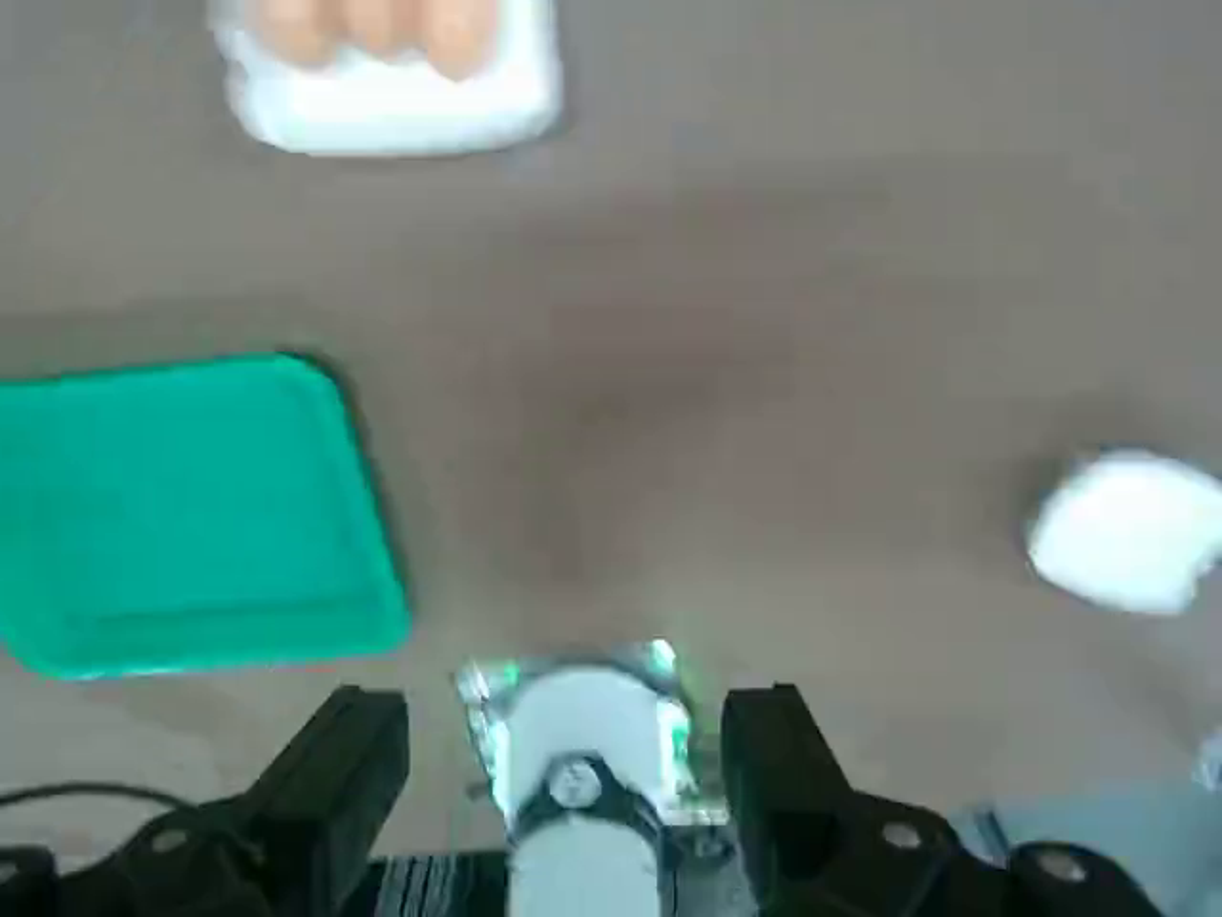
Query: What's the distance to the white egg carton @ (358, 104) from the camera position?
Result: 0.413 m
